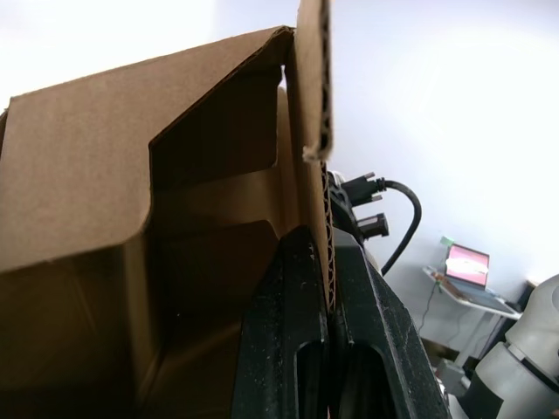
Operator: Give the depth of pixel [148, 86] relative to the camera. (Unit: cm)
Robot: 6.7 cm
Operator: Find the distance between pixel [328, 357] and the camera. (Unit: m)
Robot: 0.060 m
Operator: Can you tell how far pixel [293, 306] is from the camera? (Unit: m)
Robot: 0.063 m
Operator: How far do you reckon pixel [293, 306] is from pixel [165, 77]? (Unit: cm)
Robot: 5.1 cm
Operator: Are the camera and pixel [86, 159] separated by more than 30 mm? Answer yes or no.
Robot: Yes
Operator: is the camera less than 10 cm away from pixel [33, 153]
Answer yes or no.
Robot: Yes
